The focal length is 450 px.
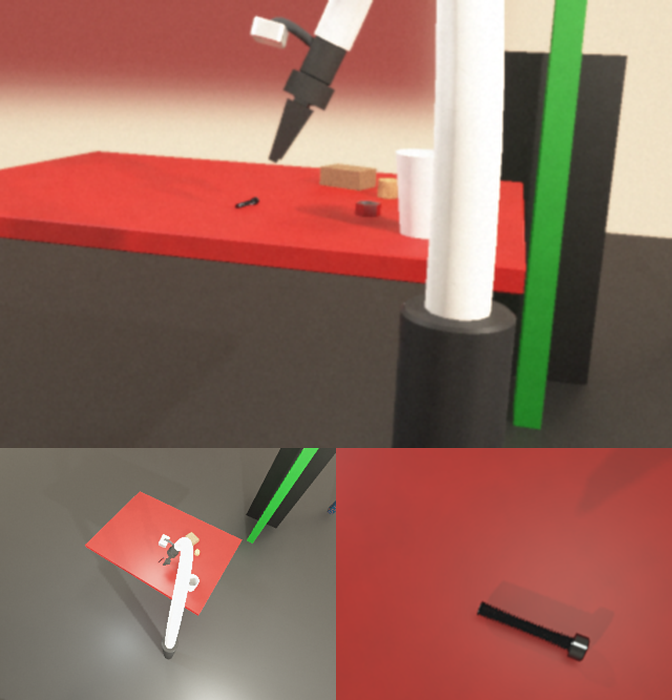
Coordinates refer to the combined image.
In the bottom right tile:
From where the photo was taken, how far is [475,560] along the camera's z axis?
0.234 metres

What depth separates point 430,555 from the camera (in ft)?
0.769

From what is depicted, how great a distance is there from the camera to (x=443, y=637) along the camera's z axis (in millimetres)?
224

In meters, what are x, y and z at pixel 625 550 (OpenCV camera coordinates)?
(0.060, -0.012, 0.235)

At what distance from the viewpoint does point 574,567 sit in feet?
0.763

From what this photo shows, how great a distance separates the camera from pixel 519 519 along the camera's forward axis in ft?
0.783

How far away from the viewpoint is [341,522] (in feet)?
0.785

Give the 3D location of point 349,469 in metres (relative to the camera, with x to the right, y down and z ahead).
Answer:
(-0.086, -0.059, 0.246)

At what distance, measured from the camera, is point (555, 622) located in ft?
0.742

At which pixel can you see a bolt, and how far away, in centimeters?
[562, 640], 21.5 centimeters

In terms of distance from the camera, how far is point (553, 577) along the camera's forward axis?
23.1 centimetres
